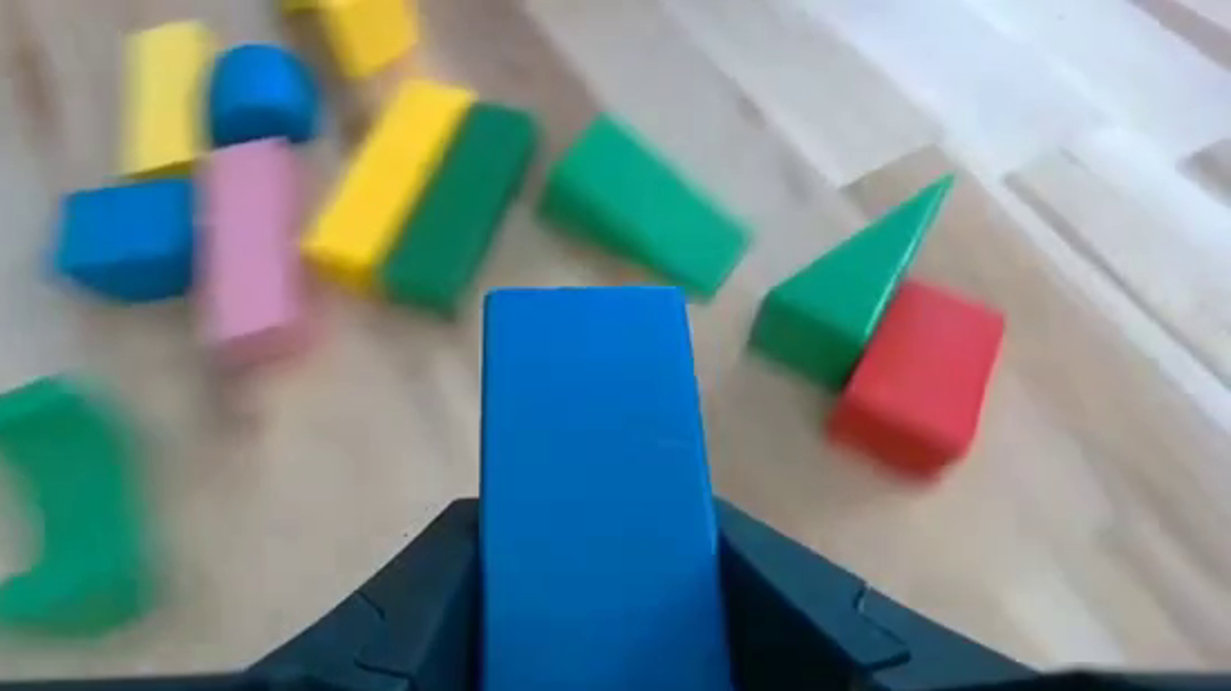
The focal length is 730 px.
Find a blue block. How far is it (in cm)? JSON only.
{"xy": [607, 649], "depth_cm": 8.3}
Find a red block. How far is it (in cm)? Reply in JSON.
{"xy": [905, 417], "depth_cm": 16.7}
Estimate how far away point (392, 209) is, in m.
0.220
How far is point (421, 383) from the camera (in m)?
0.209
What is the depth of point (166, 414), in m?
0.212
